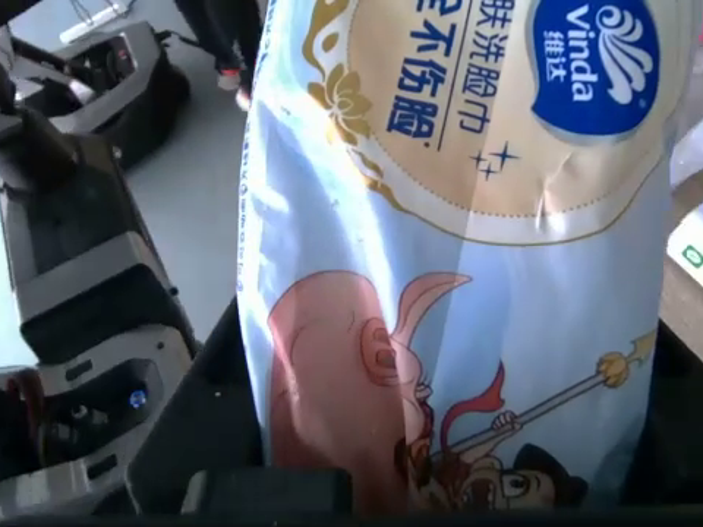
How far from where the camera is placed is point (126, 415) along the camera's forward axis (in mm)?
491

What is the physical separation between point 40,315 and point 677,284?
0.618 metres

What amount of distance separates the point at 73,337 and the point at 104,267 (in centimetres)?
8.0

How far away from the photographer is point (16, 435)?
1.359 ft

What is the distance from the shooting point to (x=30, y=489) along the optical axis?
0.417 meters

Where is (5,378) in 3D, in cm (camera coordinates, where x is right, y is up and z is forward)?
(-29.8, -9.9, 42.7)

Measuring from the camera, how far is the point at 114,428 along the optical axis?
0.477 meters

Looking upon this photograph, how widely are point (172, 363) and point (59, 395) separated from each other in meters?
0.106

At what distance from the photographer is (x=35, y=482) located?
0.422m

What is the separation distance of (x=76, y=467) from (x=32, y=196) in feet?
1.108

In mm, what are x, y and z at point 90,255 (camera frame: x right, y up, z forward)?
(-292, 9, 550)

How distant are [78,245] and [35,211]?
8.0cm

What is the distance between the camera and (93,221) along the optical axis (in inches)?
22.64

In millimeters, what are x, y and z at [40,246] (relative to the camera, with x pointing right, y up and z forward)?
(-356, 19, 567)

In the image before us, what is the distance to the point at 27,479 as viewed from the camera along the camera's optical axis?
42.2 cm

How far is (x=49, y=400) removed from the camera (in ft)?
1.512

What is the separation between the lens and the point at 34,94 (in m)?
1.419
